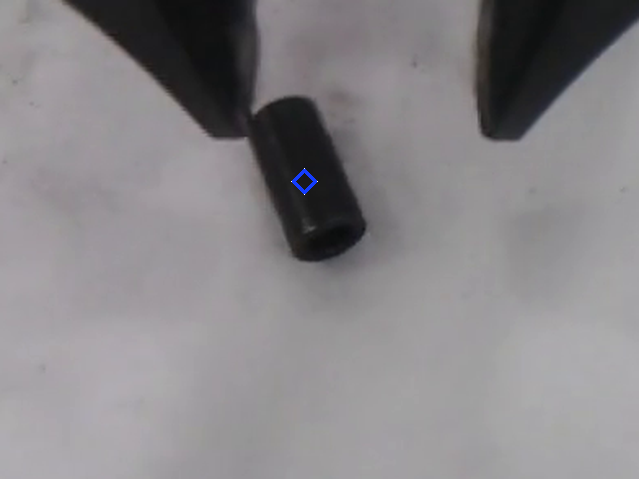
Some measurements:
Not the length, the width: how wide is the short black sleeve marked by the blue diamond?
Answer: approx. 1.7 centimeters
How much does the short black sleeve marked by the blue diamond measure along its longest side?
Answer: approx. 3.6 centimeters
